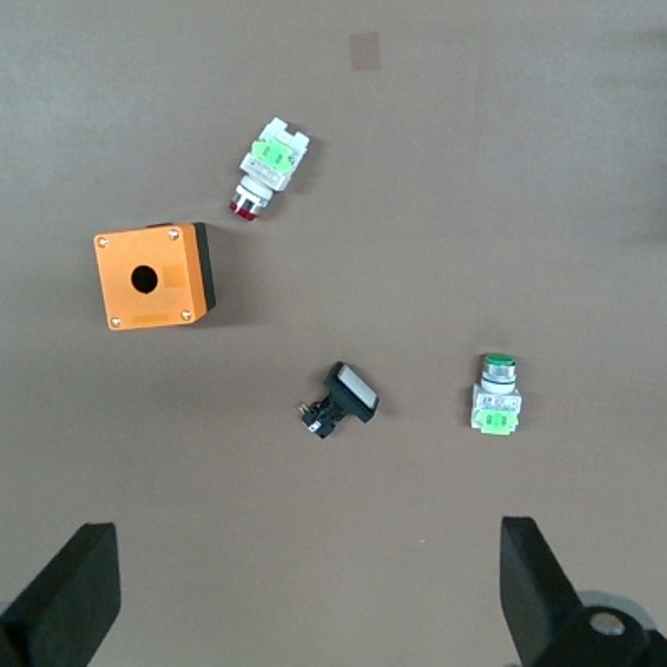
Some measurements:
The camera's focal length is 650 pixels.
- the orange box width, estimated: 8.7 cm
